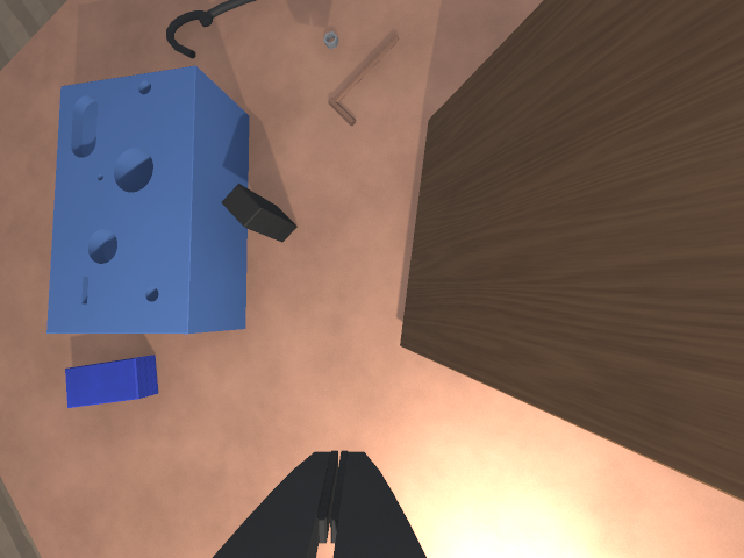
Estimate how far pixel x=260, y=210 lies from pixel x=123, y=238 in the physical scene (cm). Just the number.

8.9

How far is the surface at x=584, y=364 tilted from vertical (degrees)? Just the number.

27

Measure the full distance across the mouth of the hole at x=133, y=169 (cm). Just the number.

2.9

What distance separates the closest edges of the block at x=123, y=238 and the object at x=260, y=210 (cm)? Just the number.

1.3

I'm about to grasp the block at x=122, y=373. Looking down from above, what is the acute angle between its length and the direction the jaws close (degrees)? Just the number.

9

